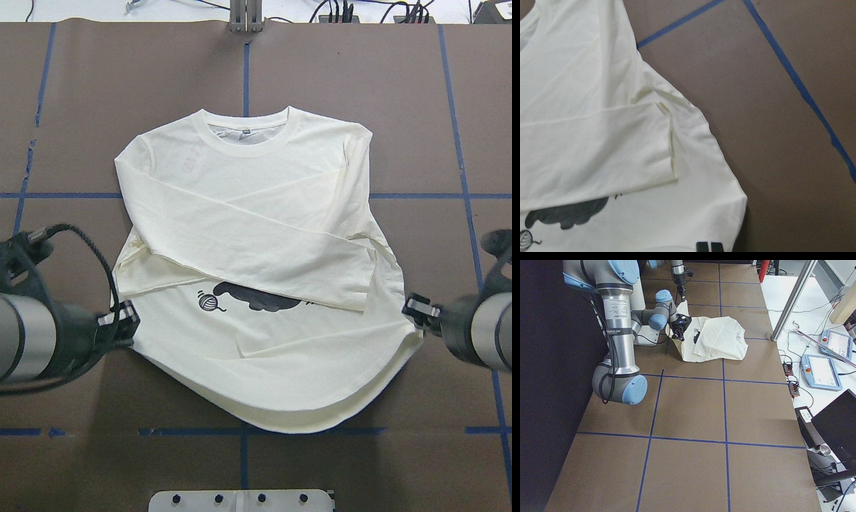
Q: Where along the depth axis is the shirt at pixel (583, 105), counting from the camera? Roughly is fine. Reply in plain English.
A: Estimated at 38 cm.
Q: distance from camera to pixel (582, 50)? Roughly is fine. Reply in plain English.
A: Around 40 cm.
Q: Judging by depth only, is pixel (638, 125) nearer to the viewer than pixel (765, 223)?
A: no
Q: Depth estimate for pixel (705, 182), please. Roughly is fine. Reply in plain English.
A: Looks like 32 cm.
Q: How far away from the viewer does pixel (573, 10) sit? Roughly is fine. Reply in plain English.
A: It's about 43 cm away.
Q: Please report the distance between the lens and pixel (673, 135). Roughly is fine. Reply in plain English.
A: The camera is 34 cm from pixel (673, 135).
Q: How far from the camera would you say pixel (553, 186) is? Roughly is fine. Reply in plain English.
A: Looks like 36 cm.
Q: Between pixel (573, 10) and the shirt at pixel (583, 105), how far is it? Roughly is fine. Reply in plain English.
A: That's roughly 18 cm.
